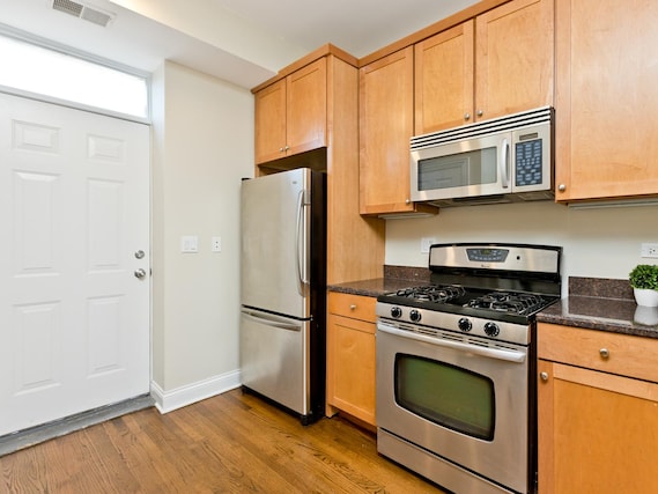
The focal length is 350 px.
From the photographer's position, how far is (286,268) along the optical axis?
93.8 inches

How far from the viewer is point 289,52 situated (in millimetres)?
2800

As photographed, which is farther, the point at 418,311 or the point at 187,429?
the point at 187,429

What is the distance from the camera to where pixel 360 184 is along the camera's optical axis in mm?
2536

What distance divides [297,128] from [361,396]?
1.89m

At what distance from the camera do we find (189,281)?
8.64 feet

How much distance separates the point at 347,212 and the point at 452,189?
0.75 metres

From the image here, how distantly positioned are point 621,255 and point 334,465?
72.5 inches

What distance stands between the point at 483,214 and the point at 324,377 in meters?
1.51

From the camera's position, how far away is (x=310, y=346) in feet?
7.61

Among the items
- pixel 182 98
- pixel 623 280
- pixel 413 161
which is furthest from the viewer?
pixel 182 98

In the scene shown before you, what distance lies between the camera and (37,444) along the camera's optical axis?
82.5 inches

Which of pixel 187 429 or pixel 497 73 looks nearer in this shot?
pixel 497 73

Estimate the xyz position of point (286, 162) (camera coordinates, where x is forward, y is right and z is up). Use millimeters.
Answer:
(3050, -366, 729)

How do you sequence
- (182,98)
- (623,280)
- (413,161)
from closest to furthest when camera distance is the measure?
(623,280)
(413,161)
(182,98)

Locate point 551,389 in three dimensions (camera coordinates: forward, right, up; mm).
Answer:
(1397, 904, -578)

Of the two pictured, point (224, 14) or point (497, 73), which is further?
point (224, 14)

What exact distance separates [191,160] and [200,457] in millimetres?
1948

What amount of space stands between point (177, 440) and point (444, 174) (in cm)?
225

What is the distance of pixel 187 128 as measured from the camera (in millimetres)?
2617

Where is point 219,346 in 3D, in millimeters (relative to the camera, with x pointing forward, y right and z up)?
(2794, -860, -782)

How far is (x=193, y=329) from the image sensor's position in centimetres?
265

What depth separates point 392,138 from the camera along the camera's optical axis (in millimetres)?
2342
